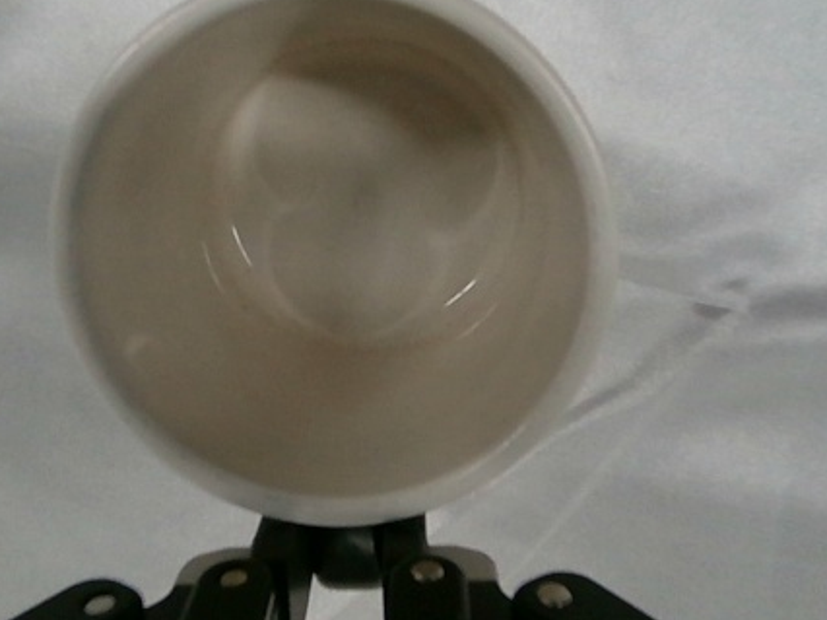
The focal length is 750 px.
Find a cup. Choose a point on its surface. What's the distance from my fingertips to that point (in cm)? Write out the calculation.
Where the fingertips would meet: at (349, 512), depth ≈ 16.4 cm
Cup: at (336, 224), depth ≈ 19.9 cm
Ahead = object depth − fingertip depth = 19.9 − 16.4 = 3.5 cm
Right of the fingertips ≈ -0.6 cm
Down from the fingertips ≈ -6.3 cm
Distance = √(ahead² + right² + down²) = √(3.5² + (-0.6)² + (-6.3)²) = 7.2 cm
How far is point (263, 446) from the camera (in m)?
0.146
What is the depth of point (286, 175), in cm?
19.5
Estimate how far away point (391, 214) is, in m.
0.199
